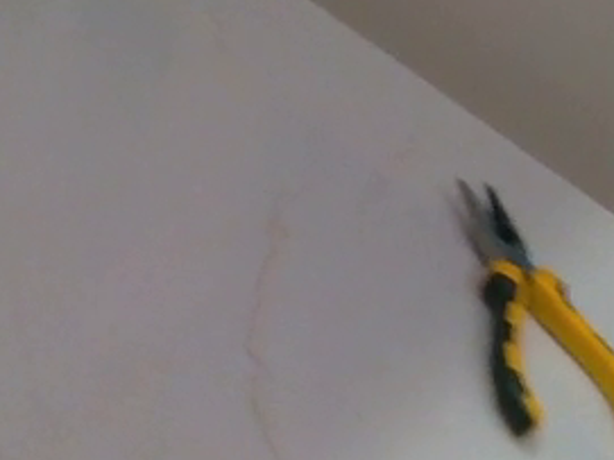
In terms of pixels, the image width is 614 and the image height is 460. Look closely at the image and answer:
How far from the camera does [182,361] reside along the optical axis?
1.095ft

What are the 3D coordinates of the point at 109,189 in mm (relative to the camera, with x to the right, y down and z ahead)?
(-87, -18, 390)

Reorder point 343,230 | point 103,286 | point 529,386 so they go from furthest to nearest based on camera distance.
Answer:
point 343,230 → point 529,386 → point 103,286

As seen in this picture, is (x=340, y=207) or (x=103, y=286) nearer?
(x=103, y=286)

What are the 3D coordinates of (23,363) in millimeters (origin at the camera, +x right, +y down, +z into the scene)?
(-100, 47, 305)

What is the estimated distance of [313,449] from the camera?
1.070 ft

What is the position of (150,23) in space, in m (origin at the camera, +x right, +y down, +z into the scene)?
(-0.088, -0.114, 0.504)

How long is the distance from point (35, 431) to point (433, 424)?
160 mm

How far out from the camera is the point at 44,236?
13.96 inches

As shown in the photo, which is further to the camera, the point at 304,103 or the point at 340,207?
the point at 304,103

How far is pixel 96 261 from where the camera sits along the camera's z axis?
13.97 inches

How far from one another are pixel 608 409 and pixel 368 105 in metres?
0.218

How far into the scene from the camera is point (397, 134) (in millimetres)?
513

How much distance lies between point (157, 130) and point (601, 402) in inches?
9.55

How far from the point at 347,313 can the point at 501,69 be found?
29.0cm

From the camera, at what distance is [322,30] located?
0.572 metres

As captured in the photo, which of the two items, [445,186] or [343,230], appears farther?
[445,186]

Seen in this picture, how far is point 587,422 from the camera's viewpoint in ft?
1.295

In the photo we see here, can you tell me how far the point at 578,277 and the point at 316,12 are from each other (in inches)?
9.41

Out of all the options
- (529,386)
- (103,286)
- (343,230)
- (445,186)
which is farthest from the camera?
(445,186)

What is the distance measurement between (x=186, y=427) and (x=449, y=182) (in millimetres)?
240

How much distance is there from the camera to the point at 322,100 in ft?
1.675

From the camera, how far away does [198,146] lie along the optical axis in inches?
17.21
